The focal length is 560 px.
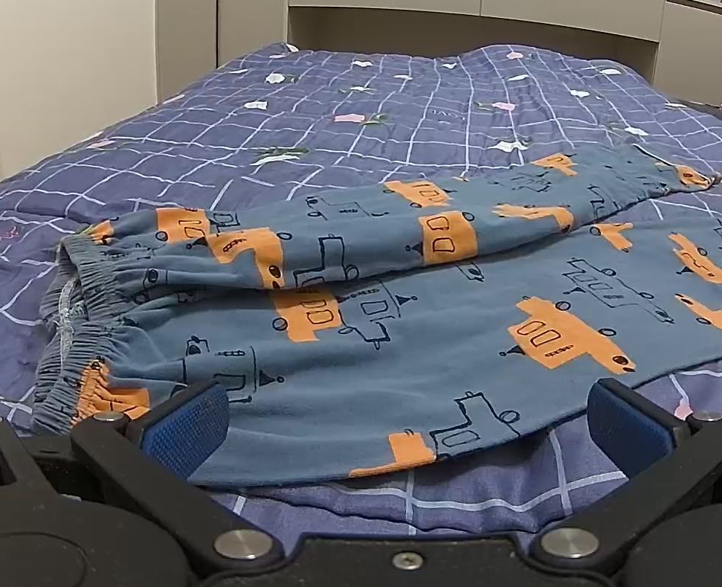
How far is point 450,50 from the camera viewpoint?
6.267 feet

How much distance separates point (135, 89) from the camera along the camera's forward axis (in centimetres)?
186.9

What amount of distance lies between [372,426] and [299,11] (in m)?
1.983

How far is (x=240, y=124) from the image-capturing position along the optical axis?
2.337ft

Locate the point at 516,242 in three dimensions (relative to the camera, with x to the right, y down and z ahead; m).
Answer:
(0.112, -0.036, 0.392)

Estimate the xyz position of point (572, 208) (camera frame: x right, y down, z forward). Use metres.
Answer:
(0.167, -0.066, 0.417)

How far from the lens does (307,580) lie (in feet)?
0.187

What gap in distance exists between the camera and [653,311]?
1.016 feet

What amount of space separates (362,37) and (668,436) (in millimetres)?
2118

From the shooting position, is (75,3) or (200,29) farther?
(200,29)

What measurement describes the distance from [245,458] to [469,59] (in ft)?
4.278

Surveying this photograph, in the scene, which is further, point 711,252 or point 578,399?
point 711,252

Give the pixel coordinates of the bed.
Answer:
(328,109)

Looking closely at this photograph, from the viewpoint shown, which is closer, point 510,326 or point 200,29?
point 510,326

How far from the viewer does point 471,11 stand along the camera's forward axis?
1723 mm

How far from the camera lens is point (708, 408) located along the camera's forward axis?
0.220 m

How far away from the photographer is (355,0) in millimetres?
1766

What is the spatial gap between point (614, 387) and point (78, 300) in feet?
0.973
